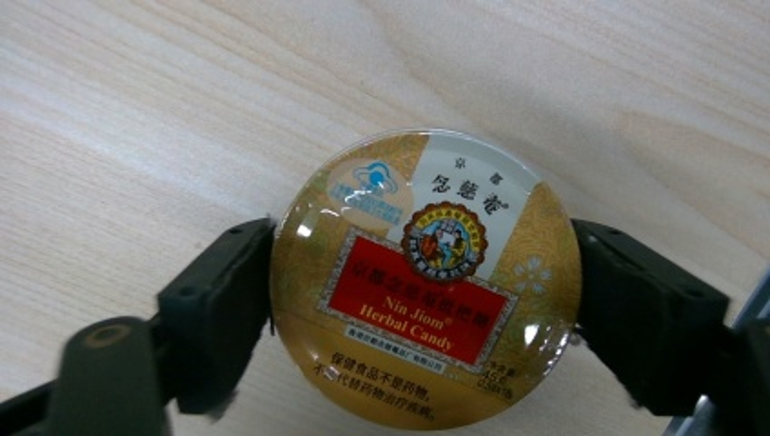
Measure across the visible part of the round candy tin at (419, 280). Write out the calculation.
Actual span ≈ 6.0 cm
Opposite edges: (271, 280), (580, 280)
Span in the image = 580 − 271 = 309 px
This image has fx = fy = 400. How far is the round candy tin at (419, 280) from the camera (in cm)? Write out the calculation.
Depth = focal length × actual span ÷ span in the image = 400 × 6.0 ÷ 309 = 7.8 cm
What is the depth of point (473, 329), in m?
0.077
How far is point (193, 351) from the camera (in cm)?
6.3
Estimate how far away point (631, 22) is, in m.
0.101
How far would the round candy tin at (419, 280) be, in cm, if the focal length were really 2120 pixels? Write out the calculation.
Depth = focal length × actual span ÷ span in the image = 2120 × 6.0 ÷ 309 = 41.2 cm
